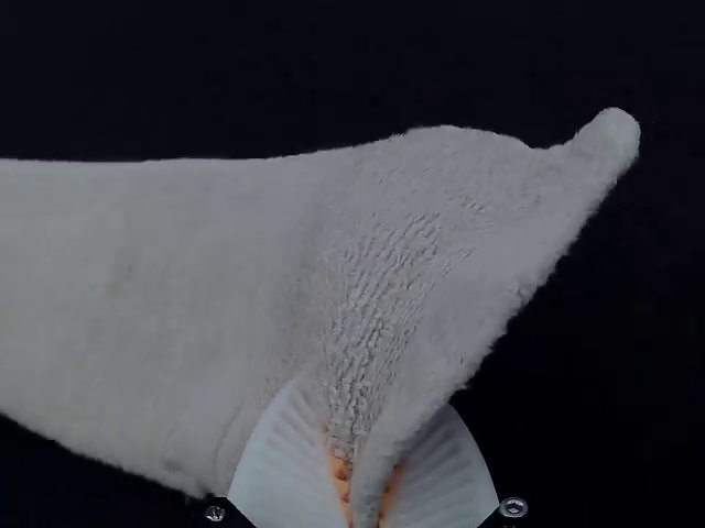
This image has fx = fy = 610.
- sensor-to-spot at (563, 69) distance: 23 centimeters
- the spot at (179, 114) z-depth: 26 centimeters
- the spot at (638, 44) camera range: 23 centimeters
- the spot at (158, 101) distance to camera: 27 centimeters
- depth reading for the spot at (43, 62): 32 centimeters
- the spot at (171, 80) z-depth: 28 centimeters
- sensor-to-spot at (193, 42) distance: 29 centimeters
